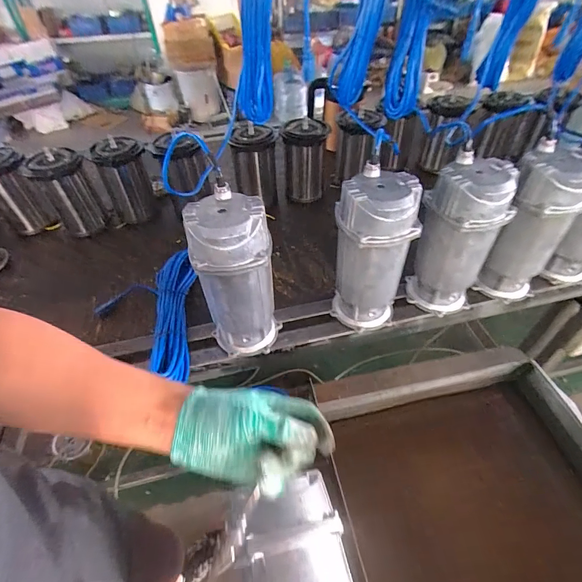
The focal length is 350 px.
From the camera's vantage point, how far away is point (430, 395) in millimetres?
702

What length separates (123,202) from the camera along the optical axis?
100.6 centimetres

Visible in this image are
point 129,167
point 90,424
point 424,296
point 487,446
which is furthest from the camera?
point 129,167

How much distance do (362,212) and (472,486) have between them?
1.811 ft

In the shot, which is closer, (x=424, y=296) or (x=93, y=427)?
(x=93, y=427)

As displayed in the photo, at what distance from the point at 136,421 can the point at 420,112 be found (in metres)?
1.13

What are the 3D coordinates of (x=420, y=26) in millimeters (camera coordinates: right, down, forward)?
(260, -533, 706)

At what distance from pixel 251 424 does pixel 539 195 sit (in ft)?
2.04

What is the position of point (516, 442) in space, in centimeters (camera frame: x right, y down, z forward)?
(42.0, 28.1, 65.3)

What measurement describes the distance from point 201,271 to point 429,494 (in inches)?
23.77

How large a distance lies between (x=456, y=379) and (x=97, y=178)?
101.2 centimetres

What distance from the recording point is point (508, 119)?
1.09 meters

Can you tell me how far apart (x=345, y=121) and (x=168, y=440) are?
0.95 metres

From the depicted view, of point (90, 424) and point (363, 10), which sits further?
point (363, 10)

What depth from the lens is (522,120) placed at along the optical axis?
109.6cm

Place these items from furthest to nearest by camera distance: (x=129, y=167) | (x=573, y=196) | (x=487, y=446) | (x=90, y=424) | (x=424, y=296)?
1. (x=129, y=167)
2. (x=424, y=296)
3. (x=487, y=446)
4. (x=573, y=196)
5. (x=90, y=424)

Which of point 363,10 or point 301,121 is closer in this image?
point 363,10

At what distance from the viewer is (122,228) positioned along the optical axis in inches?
40.35

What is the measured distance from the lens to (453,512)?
66.1 cm

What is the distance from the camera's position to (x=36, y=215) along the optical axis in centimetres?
100.2

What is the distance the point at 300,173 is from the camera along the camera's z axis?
1103 mm

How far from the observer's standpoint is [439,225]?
637mm

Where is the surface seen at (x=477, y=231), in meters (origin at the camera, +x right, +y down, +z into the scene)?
(0.315, -0.100, 0.594)
